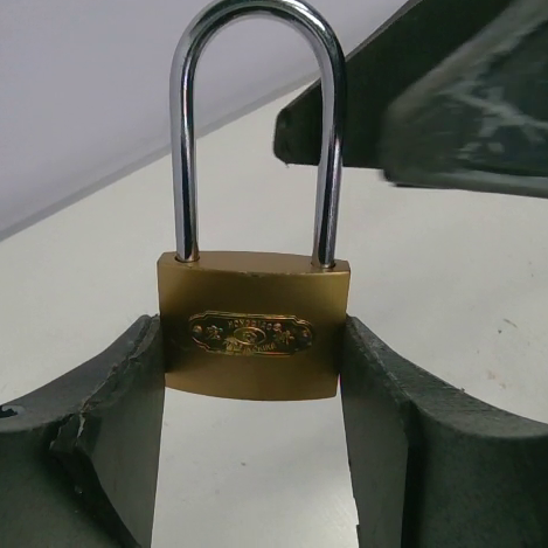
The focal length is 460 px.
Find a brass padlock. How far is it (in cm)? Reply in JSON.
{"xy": [252, 320], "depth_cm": 13.3}
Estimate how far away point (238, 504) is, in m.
0.431
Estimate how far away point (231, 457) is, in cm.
45.4
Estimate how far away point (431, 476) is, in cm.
6.6
